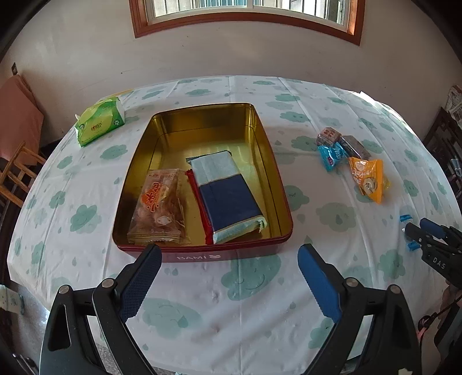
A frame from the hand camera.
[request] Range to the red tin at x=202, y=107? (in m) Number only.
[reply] 0.273
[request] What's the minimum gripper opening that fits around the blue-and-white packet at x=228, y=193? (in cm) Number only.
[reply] 5.2
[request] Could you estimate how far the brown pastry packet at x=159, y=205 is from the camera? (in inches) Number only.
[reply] 6.6
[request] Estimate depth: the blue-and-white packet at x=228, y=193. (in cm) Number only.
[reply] 19.3
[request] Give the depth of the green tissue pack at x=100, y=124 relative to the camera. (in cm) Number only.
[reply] 30.9
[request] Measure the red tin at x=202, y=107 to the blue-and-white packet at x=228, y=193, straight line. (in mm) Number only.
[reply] 174
